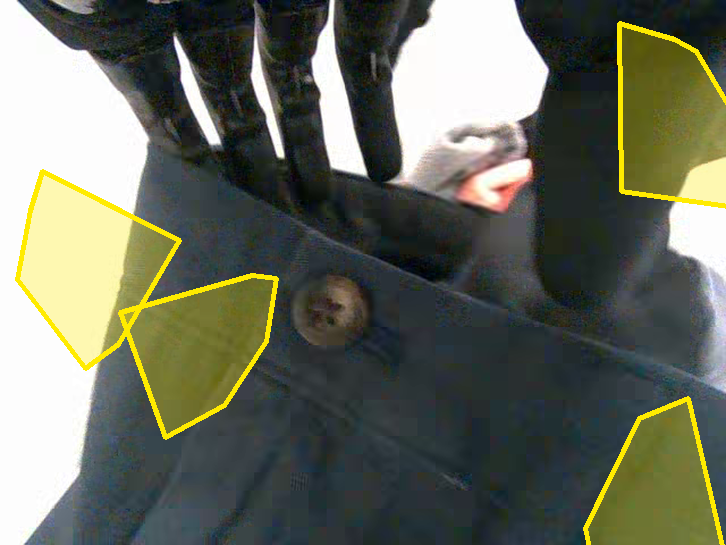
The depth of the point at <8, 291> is 51.7cm.
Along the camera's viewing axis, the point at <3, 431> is 48.7cm out.
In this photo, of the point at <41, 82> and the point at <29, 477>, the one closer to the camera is the point at <29, 477>.
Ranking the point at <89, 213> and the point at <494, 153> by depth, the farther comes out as the point at <89, 213>.
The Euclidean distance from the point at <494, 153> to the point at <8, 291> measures 57.3cm.
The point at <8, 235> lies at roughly 52.8cm from the camera.
